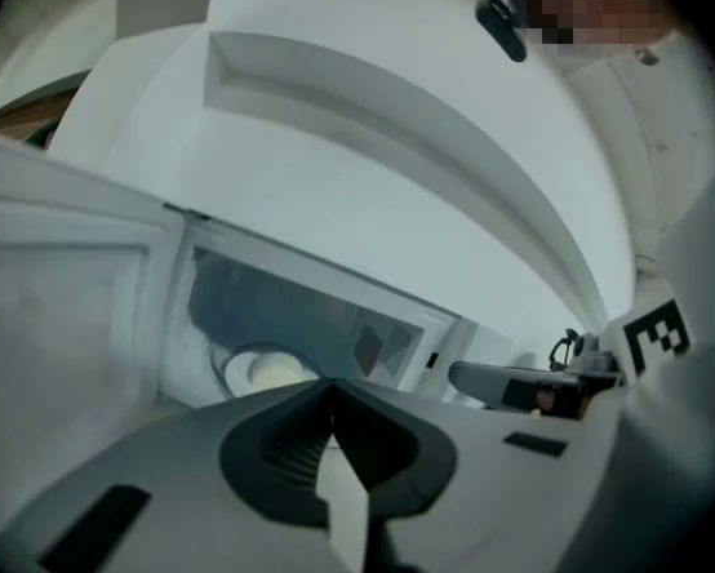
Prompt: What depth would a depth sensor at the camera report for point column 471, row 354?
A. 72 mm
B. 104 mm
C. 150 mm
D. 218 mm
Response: D.

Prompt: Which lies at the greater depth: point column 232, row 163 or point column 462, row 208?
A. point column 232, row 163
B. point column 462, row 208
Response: B.

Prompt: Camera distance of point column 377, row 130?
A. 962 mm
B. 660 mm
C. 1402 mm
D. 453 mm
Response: D.

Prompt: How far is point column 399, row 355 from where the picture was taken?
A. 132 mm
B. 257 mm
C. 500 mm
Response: B.

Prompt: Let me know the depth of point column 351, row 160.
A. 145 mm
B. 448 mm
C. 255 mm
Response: B.

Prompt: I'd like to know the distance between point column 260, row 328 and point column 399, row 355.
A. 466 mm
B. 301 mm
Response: B.

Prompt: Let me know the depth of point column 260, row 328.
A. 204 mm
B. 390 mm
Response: B.

